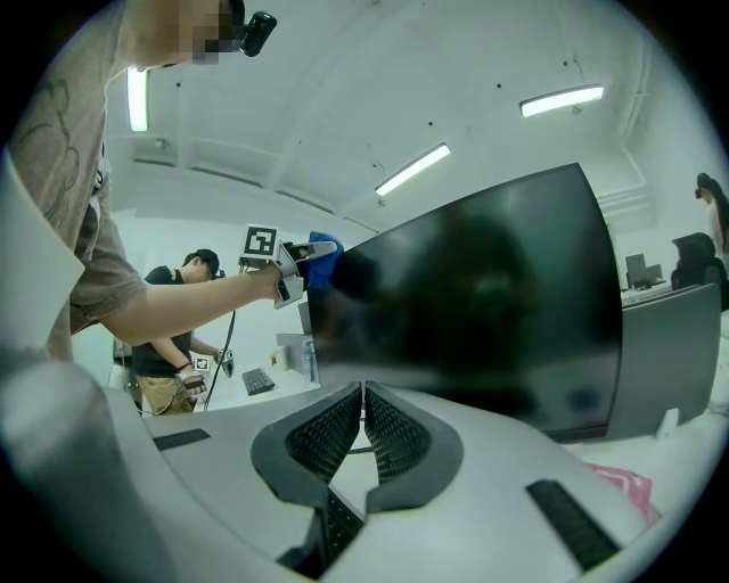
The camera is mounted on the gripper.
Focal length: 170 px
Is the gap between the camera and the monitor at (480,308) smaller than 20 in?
yes
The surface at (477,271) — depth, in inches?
about 8.0 in
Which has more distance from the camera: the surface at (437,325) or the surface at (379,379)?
the surface at (379,379)
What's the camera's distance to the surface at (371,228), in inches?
about 159.8 in
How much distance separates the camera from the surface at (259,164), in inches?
about 80.4 in
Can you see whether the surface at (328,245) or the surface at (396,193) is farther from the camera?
the surface at (396,193)
